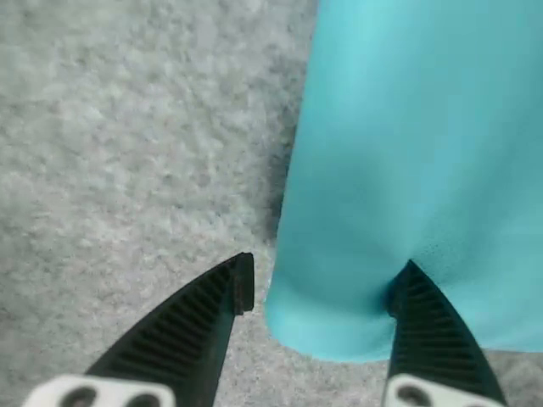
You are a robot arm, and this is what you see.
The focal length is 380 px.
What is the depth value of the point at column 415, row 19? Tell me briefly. Looks like 3.8 inches.
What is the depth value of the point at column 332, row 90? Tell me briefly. Looks like 4.1 inches.
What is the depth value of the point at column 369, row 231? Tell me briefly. Looks like 4.5 inches.
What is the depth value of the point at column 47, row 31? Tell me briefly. Looks like 4.0 inches.
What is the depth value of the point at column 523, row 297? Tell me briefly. Looks like 5.3 inches.
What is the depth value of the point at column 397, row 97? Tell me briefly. Looks like 4.1 inches.
